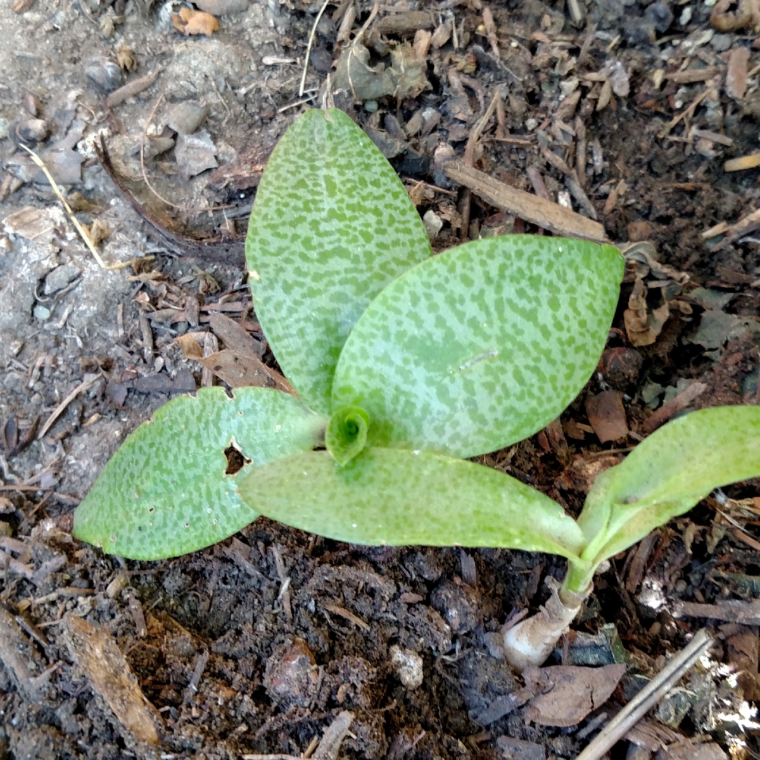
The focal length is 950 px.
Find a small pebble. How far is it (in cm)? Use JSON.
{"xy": [291, 674], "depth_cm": 17.9}
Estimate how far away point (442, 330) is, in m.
0.17
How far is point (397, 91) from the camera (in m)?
0.24
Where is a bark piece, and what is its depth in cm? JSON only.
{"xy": [111, 678], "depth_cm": 17.6}
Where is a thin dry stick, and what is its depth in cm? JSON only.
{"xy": [65, 206], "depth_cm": 23.4}
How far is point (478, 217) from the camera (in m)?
0.23
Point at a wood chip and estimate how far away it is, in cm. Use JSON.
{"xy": [526, 205], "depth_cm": 23.2}
